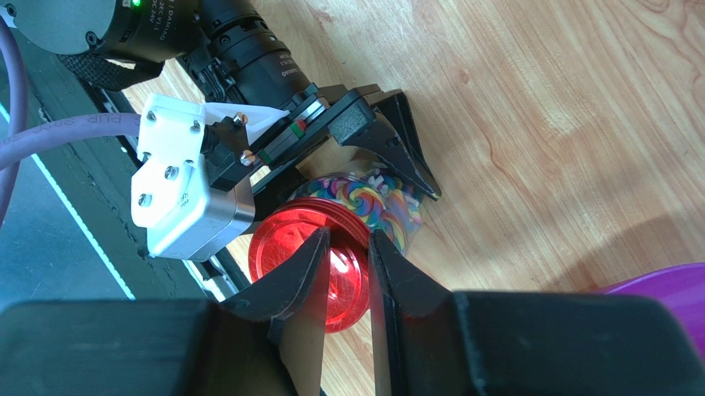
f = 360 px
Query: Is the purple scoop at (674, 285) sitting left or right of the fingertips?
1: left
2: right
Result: 2
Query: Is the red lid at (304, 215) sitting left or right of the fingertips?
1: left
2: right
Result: 1
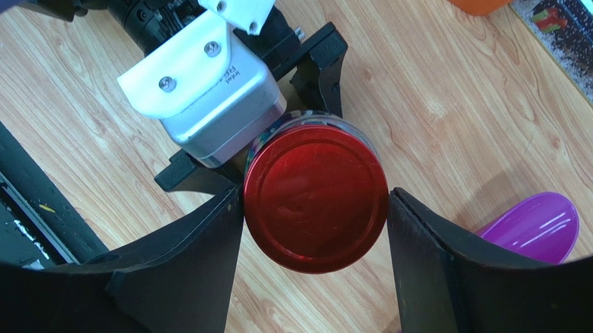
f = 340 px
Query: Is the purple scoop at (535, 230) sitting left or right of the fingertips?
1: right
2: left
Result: 1
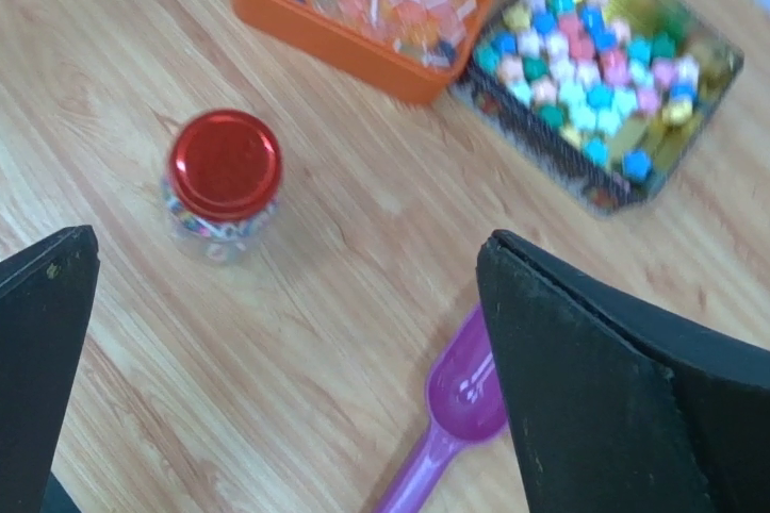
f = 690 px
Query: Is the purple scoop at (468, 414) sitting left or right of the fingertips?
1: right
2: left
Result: 1
